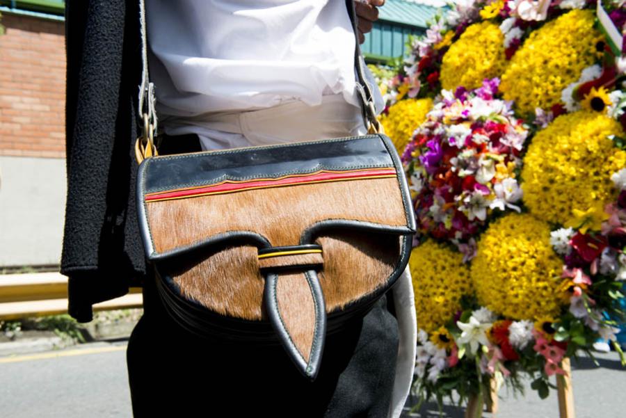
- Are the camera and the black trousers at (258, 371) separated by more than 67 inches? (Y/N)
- N
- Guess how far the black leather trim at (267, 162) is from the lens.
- 47.0 inches
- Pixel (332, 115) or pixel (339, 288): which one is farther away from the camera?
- pixel (332, 115)
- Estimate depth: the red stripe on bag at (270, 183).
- 45.9 inches
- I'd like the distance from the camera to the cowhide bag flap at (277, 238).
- 44.7 inches
